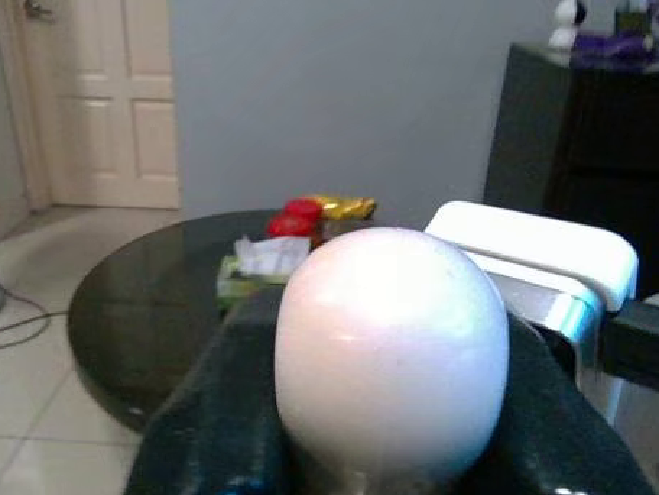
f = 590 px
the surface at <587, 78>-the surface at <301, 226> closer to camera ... surface at <587, 78>
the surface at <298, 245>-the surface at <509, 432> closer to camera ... surface at <509, 432>
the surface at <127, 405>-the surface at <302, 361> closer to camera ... surface at <302, 361>
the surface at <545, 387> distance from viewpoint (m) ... 0.066
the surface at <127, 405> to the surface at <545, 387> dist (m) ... 0.865
